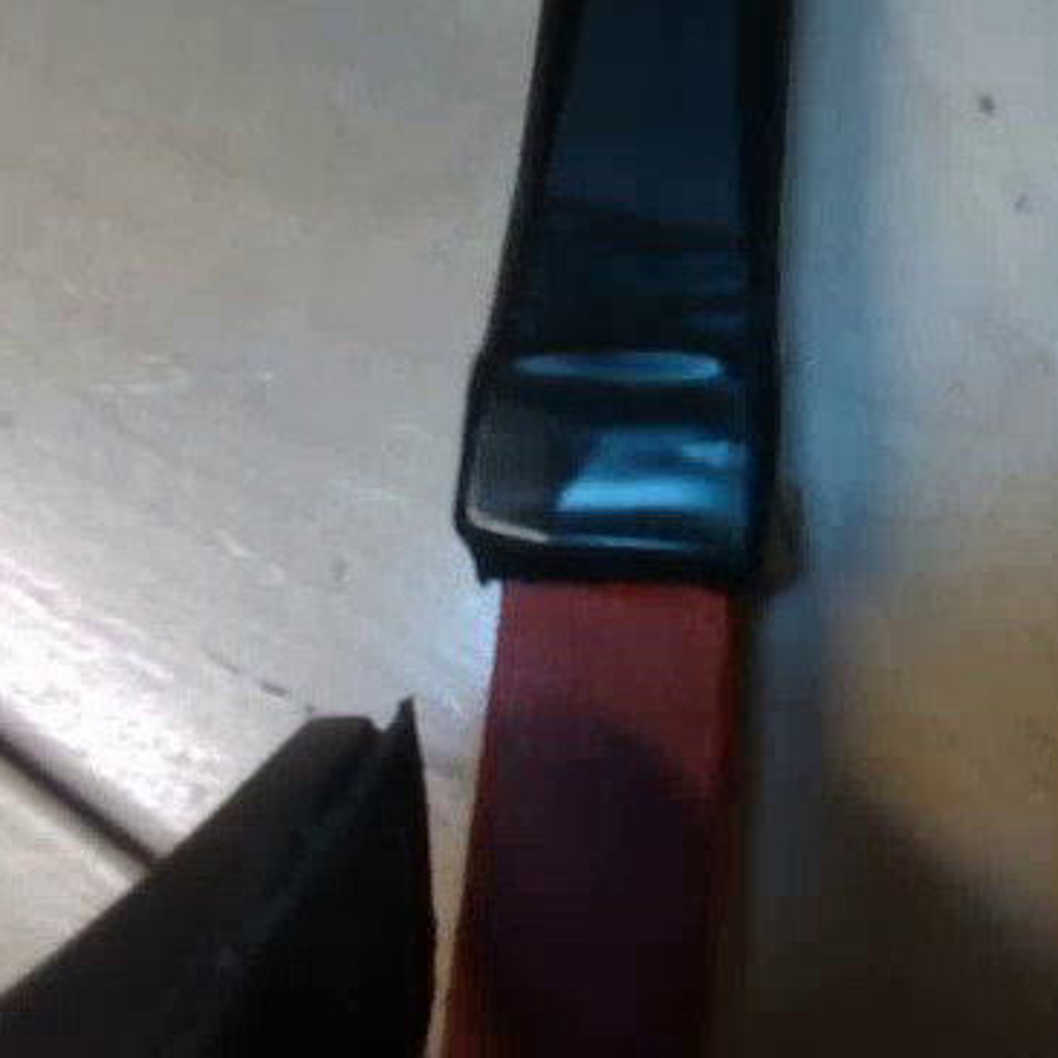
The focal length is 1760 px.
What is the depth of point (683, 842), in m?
0.136
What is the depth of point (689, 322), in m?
0.142
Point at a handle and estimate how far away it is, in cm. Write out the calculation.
Position in the image: (622, 429)
Edges: (526, 125), (782, 148)
Apparent size = sqrt((782 - 526)^2 + (148 - 125)^2) = 257 px
True size: about 2.1 cm
Depth = focal length * true size / apparent size = 1760 * 2.1 / 257 = 14.4 cm
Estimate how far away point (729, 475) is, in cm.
13.9
